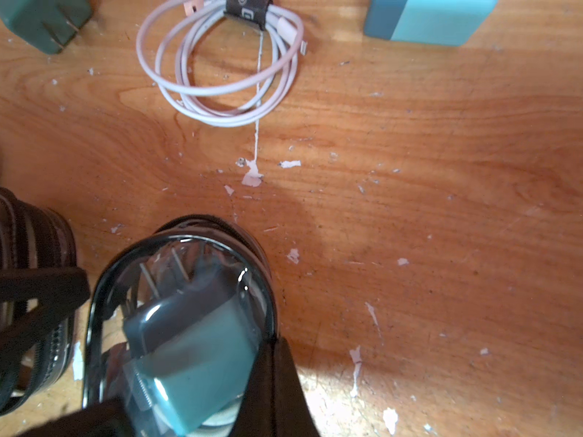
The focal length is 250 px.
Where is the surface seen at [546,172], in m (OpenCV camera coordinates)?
(0.113, -0.020, 0.118)

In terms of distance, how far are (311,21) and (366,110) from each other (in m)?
0.055

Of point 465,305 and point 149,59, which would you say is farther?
point 149,59

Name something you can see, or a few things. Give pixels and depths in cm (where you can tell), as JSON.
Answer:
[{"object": "darker plug", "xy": [41, 22], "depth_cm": 12.8}, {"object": "oval black-rimmed clear pouch", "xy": [177, 321]}]

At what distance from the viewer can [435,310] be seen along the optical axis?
0.119m

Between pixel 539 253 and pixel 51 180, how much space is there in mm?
263

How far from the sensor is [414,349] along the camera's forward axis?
0.119 meters

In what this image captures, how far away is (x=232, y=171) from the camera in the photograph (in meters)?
0.131

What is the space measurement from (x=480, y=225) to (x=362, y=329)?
0.071 metres

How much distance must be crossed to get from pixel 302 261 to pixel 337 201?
0.033 m

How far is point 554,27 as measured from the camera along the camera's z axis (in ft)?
0.393

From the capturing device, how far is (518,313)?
116mm

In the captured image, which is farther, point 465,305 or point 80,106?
point 80,106

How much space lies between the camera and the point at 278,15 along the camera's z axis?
12.0cm

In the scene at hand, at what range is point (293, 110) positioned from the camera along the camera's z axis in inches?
5.12

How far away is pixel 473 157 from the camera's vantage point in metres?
0.121

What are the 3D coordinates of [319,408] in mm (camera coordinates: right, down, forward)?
(13, 86, 122)

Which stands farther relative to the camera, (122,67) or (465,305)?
(122,67)
